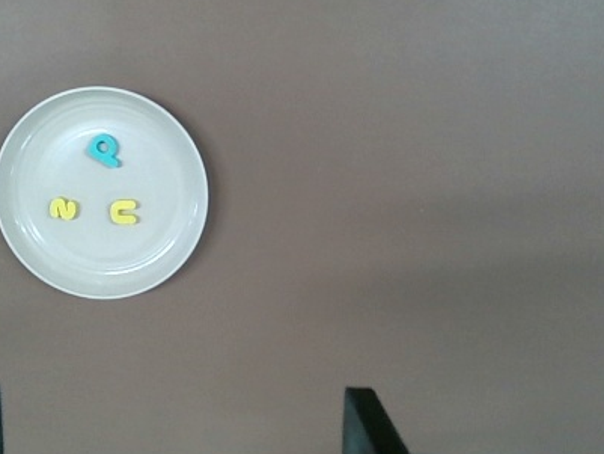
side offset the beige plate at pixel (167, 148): left by 3.0 cm
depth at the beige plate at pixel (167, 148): 54.4 cm
